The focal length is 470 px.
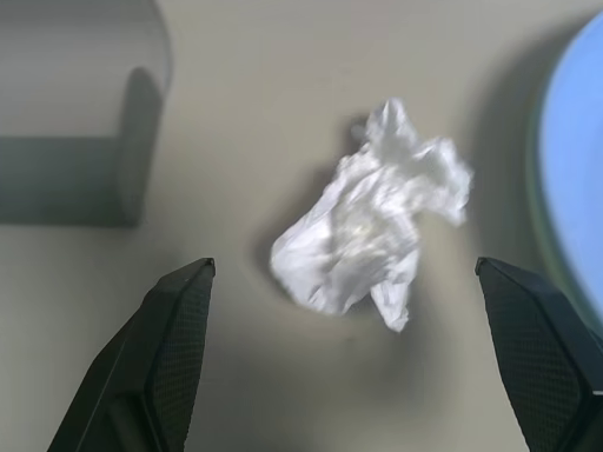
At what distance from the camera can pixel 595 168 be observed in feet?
0.521

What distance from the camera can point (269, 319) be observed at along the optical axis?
0.156 m

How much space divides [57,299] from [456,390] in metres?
0.138

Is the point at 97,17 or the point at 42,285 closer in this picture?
the point at 42,285

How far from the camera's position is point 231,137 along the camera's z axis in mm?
187

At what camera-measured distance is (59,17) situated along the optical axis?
209 millimetres

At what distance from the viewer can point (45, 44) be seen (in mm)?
209

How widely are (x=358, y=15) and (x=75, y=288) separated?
16.3 centimetres

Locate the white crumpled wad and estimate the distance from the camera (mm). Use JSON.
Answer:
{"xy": [369, 227], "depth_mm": 157}

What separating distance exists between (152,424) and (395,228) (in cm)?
10.0

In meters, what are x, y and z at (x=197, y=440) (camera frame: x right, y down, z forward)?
(-0.032, 0.067, 0.141)

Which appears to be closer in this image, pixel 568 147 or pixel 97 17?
pixel 568 147

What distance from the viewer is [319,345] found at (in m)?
0.152

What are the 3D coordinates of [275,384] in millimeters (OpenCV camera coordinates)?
(-8, 51, 147)

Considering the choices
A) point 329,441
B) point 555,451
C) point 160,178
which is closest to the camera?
point 555,451

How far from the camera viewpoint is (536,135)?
0.149 m

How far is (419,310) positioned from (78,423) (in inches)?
4.41

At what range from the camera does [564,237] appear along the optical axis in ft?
0.446
